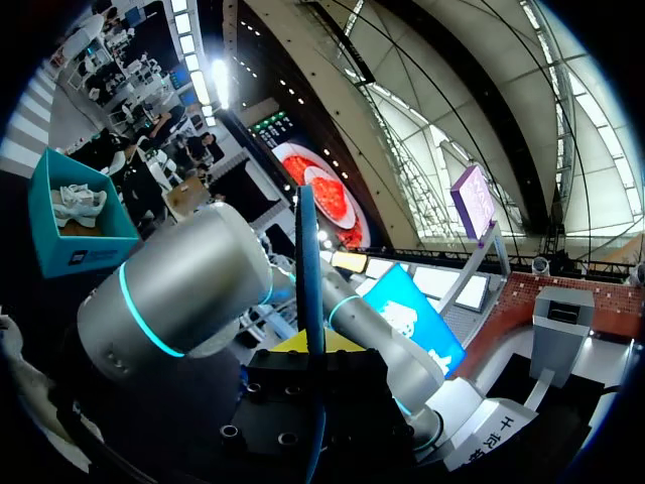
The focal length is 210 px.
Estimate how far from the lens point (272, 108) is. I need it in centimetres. 585.4 centimetres
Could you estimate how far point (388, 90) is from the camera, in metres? 4.307 metres
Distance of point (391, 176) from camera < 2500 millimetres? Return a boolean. false
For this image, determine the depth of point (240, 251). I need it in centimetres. 14.3 centimetres
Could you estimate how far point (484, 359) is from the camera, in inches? 58.4 inches
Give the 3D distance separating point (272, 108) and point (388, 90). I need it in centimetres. 374.3 centimetres
